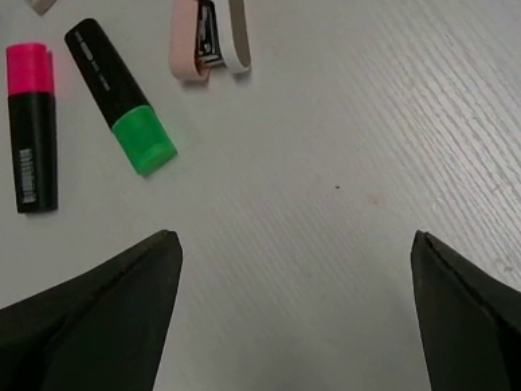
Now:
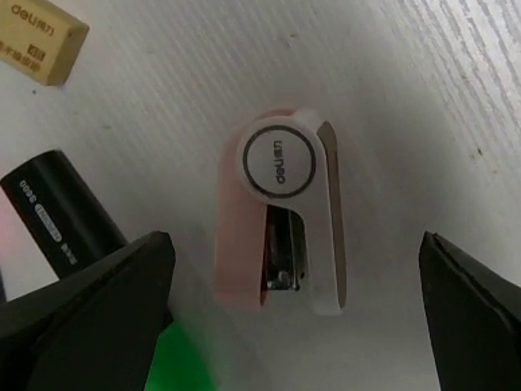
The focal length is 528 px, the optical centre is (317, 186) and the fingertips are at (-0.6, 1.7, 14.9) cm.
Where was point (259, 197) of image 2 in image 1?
out of view
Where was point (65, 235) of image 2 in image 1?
[99, 66]
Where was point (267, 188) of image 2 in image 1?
out of view
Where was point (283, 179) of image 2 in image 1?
out of view
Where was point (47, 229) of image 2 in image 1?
[88, 58]
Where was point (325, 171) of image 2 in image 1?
out of view
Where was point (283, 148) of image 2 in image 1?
out of view
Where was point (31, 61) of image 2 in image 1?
out of view
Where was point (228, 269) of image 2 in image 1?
[176, 47]
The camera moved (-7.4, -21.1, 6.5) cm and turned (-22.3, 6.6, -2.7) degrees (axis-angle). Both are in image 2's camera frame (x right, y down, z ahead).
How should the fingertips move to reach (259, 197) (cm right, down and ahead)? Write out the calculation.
Same point in image 1: out of view, so can't triangulate
Estimated depth ~ 15.2 cm
Right of the camera = (x - centre x) * depth / focal length = (259 - 317) * 15.2 / 528 = -1.7 cm
Down from the camera = (y - centre y) * depth / focal length = (197 - 186) * 15.2 / 528 = 0.3 cm
Offset = (right, down, depth) - fingertips = (-1.7, 0.3, 15.2) - (-0.6, 1.7, 14.9) = (-1.1, -1.4, 0.3) cm
Would the fingertips close on that exact spot? maybe
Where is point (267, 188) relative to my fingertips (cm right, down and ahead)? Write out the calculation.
Same point in image 1: out of view, so can't triangulate
Estimated depth ~ 15.0 cm
Right of the camera = (x - centre x) * depth / focal length = (267 - 317) * 15.0 / 528 = -1.4 cm
Down from the camera = (y - centre y) * depth / focal length = (188 - 186) * 15.0 / 528 = 0.1 cm
Offset = (right, down, depth) - fingertips = (-1.4, 0.1, 15.0) - (-0.6, 1.7, 14.9) = (-0.8, -1.6, 0.1) cm
Would the fingertips close on that exact spot? maybe
